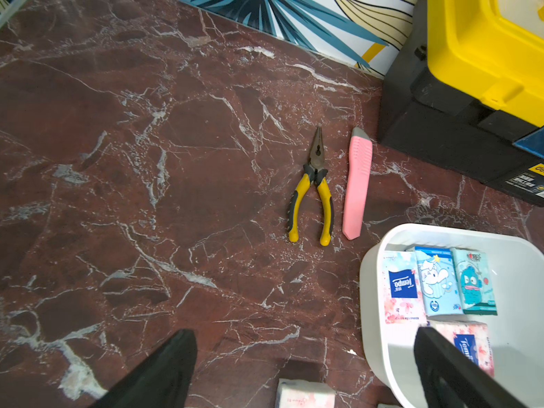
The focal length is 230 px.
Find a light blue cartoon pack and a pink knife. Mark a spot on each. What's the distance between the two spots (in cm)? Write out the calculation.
Light blue cartoon pack: at (437, 279), depth: about 27.8 cm
Pink knife: at (361, 144), depth: about 33.6 cm
Gap across the image: about 18.3 cm
Depth gap = 33.6 - 27.8 = 5.8 cm
Total distance = sqrt(gap across the image^2 + depth gap^2) = sqrt(18.3^2 + 5.8^2) = 19.2 cm
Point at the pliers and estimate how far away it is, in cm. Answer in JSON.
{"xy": [316, 170], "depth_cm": 30.8}
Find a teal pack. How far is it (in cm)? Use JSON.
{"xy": [472, 269], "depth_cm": 29.3}
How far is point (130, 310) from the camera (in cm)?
21.8
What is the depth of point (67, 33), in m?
0.291
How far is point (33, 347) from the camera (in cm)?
19.4
